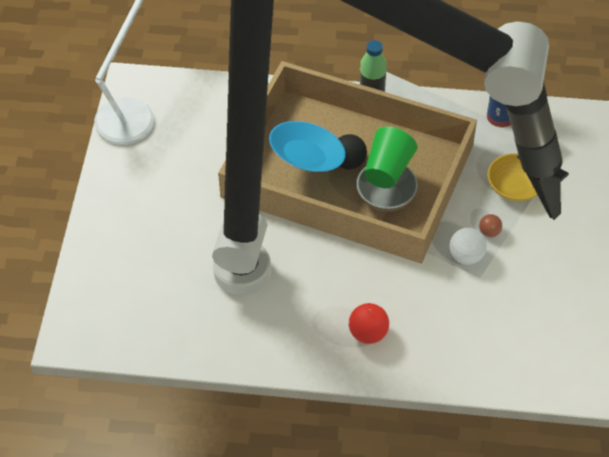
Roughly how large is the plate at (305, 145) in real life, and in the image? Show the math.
Physical size ≈ 14.4 cm
Endpoints: (270, 134), (344, 158)
Size in pixels = sqrt((344 - 270)^2 + (158 - 134)^2) = 78 px
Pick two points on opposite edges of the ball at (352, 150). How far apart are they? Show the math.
Physical size ≈ 6.4 cm
Endpoints: (352, 134), (353, 168)
Size in pixels = sqrt((353 - 352)^2 + (168 - 134)^2) = 34 px
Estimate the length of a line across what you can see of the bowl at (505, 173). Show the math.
Physical size ≈ 9.1 cm
Endpoints: (498, 157), (518, 200)
Size in pixels = sqrt((518 - 498)^2 + (200 - 157)^2) = 47 px
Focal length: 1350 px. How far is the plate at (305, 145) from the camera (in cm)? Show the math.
Depth = focal length * physical size / size in pixels = 1350 * 14.4 / 78 = 249.2 cm
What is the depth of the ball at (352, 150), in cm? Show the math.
Depth = focal length * physical size / size in pixels = 1350 * 6.4 / 34 = 254.1 cm
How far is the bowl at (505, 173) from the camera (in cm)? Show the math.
Depth = focal length * physical size / size in pixels = 1350 * 9.1 / 47 = 261.4 cm
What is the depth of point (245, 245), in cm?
231.0
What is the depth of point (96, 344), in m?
2.35
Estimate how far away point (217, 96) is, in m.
2.69
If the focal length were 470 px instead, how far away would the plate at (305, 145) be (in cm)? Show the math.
Depth = focal length * physical size / size in pixels = 470 * 14.4 / 78 = 86.8 cm
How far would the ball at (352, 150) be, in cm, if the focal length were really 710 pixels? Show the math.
Depth = focal length * physical size / size in pixels = 710 * 6.4 / 34 = 133.6 cm
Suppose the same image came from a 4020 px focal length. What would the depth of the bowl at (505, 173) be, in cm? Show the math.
Depth = focal length * physical size / size in pixels = 4020 * 9.1 / 47 = 778.3 cm
